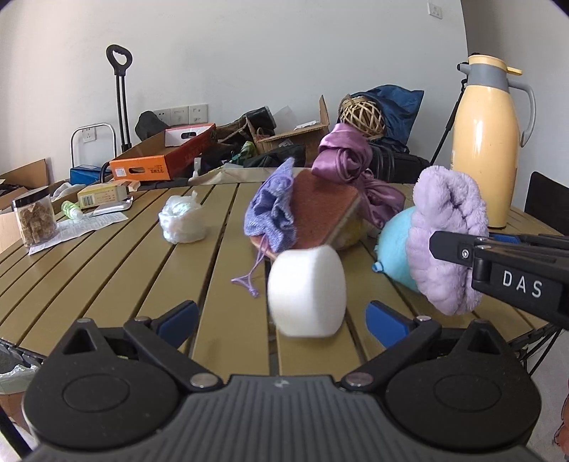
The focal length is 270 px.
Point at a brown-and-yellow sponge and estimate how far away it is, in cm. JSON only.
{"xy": [322, 216], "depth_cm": 24.8}
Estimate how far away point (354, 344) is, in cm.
17.6
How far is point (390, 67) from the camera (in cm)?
101.0
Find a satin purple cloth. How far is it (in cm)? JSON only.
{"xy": [345, 155], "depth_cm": 23.4}
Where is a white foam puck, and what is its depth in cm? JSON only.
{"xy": [307, 290], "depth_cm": 15.8}
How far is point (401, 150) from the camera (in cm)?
95.1
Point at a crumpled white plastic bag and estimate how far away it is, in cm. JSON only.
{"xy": [182, 222], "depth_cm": 30.6}
